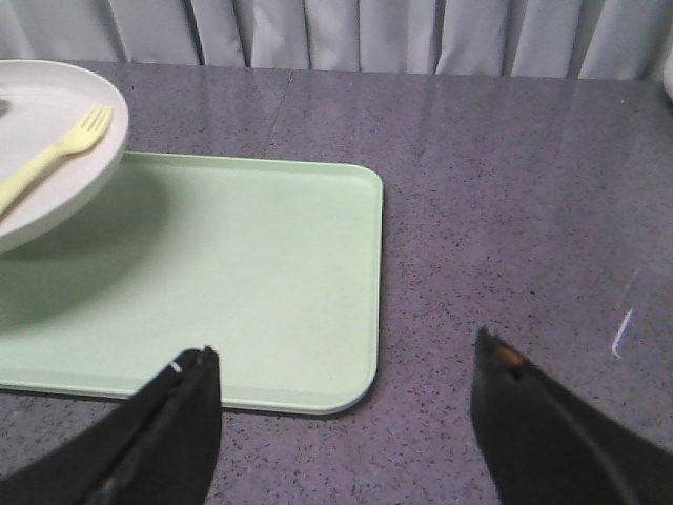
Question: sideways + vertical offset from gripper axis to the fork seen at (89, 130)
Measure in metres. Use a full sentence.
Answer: Lining up the fingers on the fork seen at (89, 130) means moving them 0.192 meters to the left and 0.009 meters up.

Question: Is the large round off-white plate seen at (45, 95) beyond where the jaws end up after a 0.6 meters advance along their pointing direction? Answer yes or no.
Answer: no

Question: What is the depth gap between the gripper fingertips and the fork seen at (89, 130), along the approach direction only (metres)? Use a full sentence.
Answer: Only counting the approach direction, the fork seen at (89, 130) is forward of the fingertip plane by 0.305 meters.

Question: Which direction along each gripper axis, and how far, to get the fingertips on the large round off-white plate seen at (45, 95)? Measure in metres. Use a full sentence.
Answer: In the gripper's frame, the offset from the fingertips to the large round off-white plate seen at (45, 95) is 0.245 meters to the left, 0.031 meters up and 0.349 meters forward.

